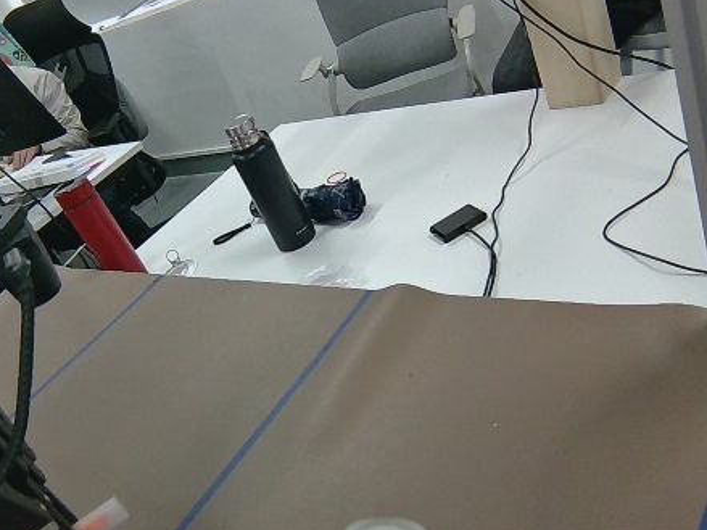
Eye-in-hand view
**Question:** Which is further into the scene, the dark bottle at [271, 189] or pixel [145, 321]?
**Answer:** The dark bottle at [271, 189]

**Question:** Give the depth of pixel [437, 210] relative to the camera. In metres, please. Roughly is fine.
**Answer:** Approx. 1.15 metres

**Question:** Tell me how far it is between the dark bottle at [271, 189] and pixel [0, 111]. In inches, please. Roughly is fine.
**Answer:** Approx. 46 inches

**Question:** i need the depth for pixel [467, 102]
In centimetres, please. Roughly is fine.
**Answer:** Approx. 145 centimetres

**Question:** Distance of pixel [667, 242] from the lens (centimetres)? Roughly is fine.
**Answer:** Approx. 88 centimetres

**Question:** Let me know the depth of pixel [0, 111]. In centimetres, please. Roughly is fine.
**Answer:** Approx. 196 centimetres

